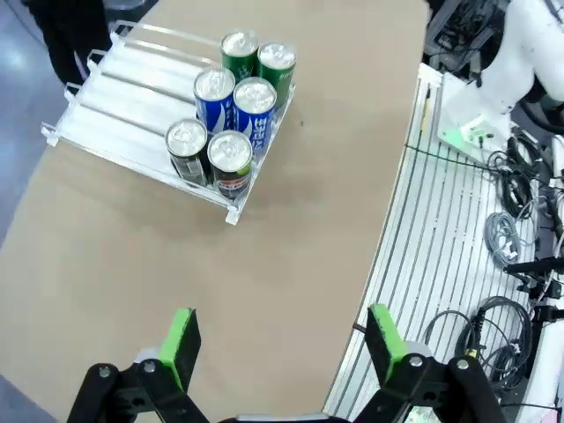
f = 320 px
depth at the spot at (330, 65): 56.3 cm.
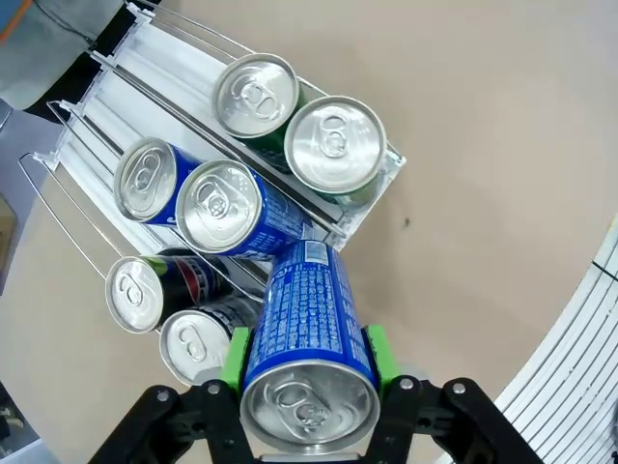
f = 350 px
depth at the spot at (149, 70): 34.6 cm.
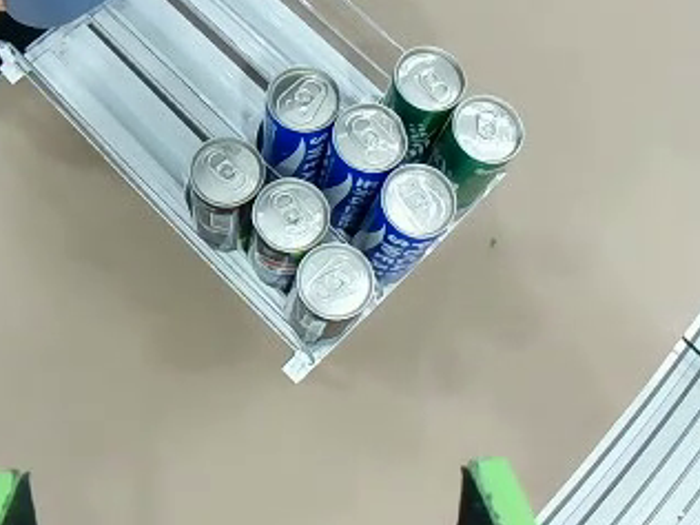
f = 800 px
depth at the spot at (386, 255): 56.9 cm.
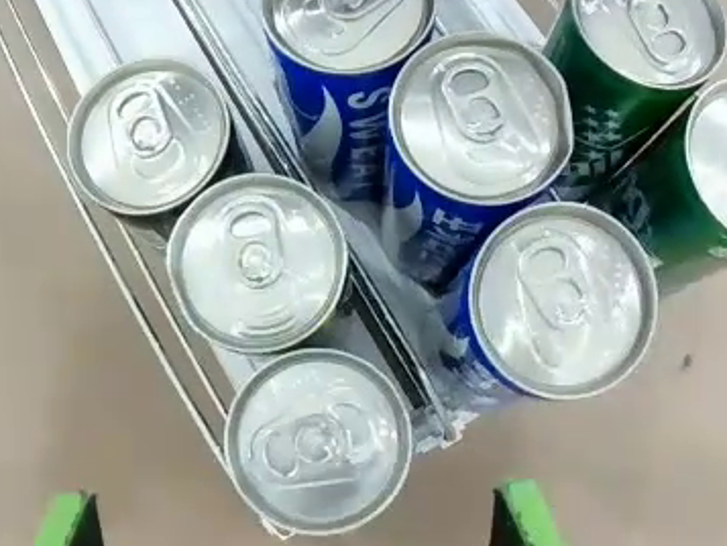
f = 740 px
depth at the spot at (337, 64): 20.1 cm.
